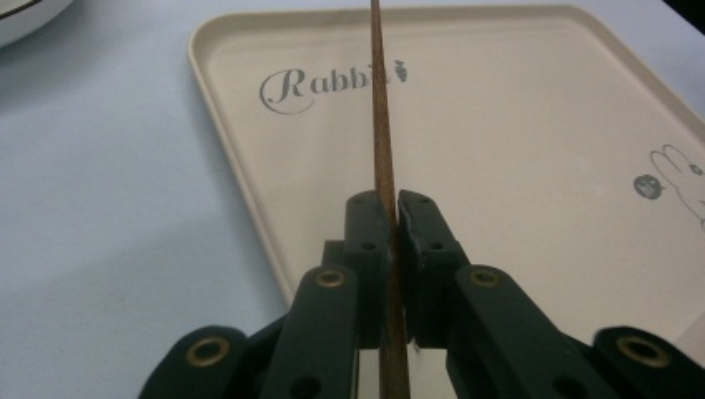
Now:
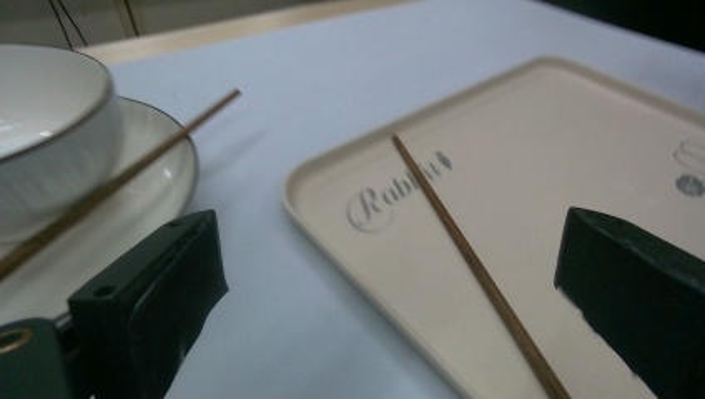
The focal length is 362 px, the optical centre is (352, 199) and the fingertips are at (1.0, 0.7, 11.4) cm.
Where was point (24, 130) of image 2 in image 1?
out of view
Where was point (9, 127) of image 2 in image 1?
out of view
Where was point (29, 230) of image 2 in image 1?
out of view
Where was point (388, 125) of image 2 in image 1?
[353, 11]
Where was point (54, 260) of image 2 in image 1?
out of view
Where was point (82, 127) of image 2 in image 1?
out of view
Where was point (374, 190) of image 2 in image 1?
[305, 73]
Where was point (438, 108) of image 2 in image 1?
[421, 17]
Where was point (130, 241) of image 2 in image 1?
out of view
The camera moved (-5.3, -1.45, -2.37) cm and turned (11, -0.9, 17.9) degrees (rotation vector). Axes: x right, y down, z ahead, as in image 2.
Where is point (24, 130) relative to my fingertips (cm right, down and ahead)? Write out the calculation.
In image 1: out of view, so can't triangulate
Estimated depth ≈ 19.5 cm
Right of the camera ≈ -17.9 cm
Down from the camera ≈ -3.8 cm
From the fingertips = (right, down, depth) − fingertips = (-17.9, -3.8, 19.5) − (1.0, 0.7, 11.4) = (-18.9, -4.5, 8.1) cm
Would closing now pinch that exact spot? no
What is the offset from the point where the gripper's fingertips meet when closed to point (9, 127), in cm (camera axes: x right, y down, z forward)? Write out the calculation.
In image 1: out of view, so can't triangulate
Estimated depth ≈ 19.4 cm
Right of the camera ≈ -18.6 cm
Down from the camera ≈ -3.9 cm
From the fingertips = (right, down, depth) − fingertips = (-18.6, -3.9, 19.4) − (1.0, 0.7, 11.4) = (-19.6, -4.6, 8.0) cm
Would closing now pinch that exact spot? no
